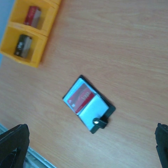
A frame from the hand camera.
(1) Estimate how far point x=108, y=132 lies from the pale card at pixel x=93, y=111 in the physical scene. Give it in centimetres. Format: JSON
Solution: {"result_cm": 7.2}
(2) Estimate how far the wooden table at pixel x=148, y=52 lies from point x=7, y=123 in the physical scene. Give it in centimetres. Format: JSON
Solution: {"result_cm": 61.3}
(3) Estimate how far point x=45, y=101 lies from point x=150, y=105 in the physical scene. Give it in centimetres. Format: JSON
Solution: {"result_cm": 35.4}
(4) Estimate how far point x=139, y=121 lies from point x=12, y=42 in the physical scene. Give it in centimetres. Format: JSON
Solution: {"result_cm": 56.3}
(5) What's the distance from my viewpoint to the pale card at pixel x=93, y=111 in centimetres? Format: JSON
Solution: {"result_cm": 40.3}
